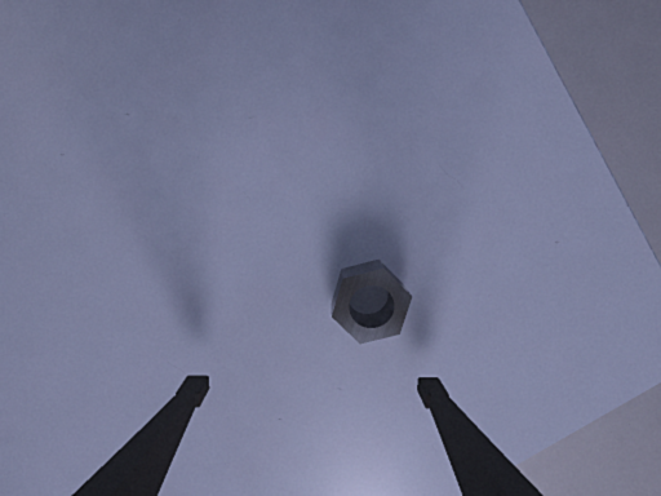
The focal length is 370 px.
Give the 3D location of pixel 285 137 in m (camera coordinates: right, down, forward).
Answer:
(-0.020, -0.049, 0.167)

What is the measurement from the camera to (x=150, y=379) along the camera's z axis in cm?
19.0

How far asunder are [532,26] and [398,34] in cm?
5.7

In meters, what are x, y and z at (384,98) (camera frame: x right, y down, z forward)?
(0.024, -0.066, 0.164)

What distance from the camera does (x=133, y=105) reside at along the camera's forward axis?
0.164 m

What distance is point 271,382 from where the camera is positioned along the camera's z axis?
192 mm

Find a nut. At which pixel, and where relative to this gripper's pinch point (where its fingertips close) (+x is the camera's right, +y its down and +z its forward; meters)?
[376,320], offset (0.029, -0.030, -0.003)

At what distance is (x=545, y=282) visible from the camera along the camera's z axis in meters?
0.182

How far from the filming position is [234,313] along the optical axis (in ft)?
0.603

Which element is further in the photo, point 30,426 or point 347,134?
point 30,426

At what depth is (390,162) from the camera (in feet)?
0.557

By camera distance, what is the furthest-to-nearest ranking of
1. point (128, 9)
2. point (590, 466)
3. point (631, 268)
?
point (590, 466), point (631, 268), point (128, 9)

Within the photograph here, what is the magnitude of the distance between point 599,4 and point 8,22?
97.5cm

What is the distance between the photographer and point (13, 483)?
20.2 cm

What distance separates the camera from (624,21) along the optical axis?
2.464 feet

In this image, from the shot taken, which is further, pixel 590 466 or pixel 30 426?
pixel 590 466

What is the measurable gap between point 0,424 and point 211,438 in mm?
109

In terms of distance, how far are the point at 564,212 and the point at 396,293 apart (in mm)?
89
